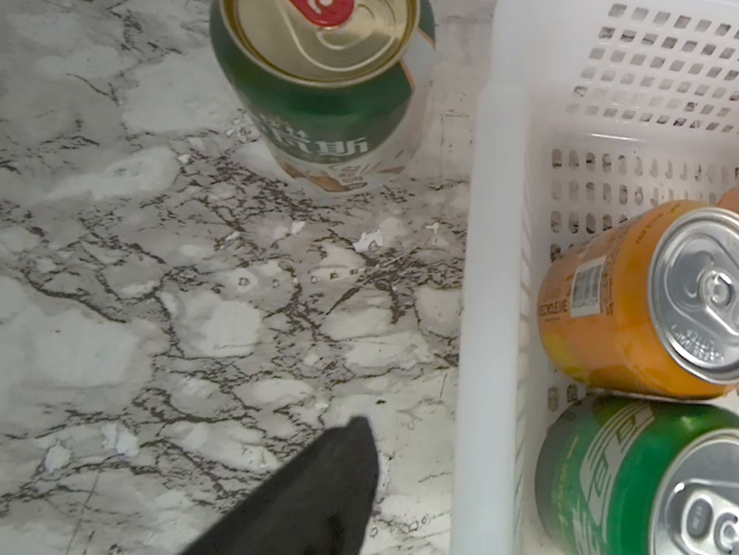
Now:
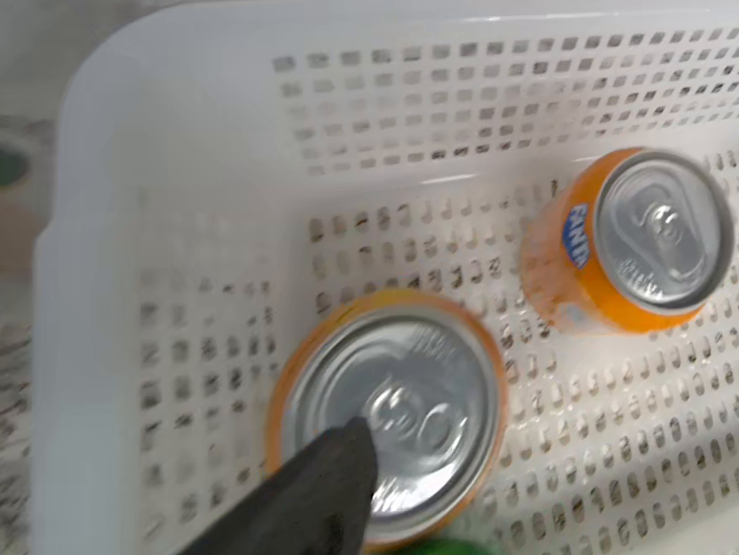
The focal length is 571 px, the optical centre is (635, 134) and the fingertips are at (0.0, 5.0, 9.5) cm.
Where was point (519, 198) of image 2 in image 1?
[709, 175]
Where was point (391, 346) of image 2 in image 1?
[713, 240]
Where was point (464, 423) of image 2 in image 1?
out of view
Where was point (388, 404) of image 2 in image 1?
[715, 281]
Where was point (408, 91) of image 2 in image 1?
[678, 57]
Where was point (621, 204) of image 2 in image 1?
out of view
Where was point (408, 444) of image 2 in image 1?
[723, 316]
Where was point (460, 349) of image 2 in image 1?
out of view
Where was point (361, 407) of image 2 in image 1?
[695, 277]
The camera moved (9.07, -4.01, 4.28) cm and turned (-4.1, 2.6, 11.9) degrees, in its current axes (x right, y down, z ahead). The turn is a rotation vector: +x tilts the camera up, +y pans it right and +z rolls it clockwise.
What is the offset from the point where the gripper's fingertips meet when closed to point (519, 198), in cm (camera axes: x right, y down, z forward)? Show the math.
In image 1: (709, 175)
Lens distortion: small
Without the rotation = (709, 175) rotated by (4.1, -2.6, -11.9) degrees = (685, 121)
Parallax in x = 685 − 519 = 166 px
Pixels from centre = 685 − 635 = 50 px
Depth = (focal length × move right − pixels from centre × move ahead) / parallax = (571 × 9.07 − 50 × 4.28) / 166 = (5178.97 − 214) / 166 = 4964.97 / 166 = 29.9 cm
Right of the camera ≈ -6.1 cm
Down from the camera ≈ 3.2 cm
Offset = (right, down, depth) − fingertips = (-6.1, 3.2, 29.9) − (0.0, 5.0, 9.5) = (-6.1, -1.8, 20.4) cm
If I closed now, would that point be between the fingertips? no
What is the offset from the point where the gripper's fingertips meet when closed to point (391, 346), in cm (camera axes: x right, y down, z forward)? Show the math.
In image 1: (713, 240)
Lens distortion: small
Without the rotation = (713, 240) rotated by (4.1, -2.6, -11.9) degrees = (702, 183)
Parallax in x = 702 − 391 = 311 px
Pixels from centre = 702 − 635 = 67 px
Depth = (focal length × move right − pixels from centre × move ahead) / parallax = (571 × 9.07 − 67 × 4.28) / 311 = (5178.97 − 286.76) / 311 = 4892.21 / 311 = 15.7 cm
Right of the camera ≈ -6.7 cm
Down from the camera ≈ 5.5 cm
Offset = (right, down, depth) − fingertips = (-6.7, 5.5, 15.7) − (0.0, 5.0, 9.5) = (-6.7, 0.5, 6.2) cm
If I closed now, would that point be between the fingertips? no
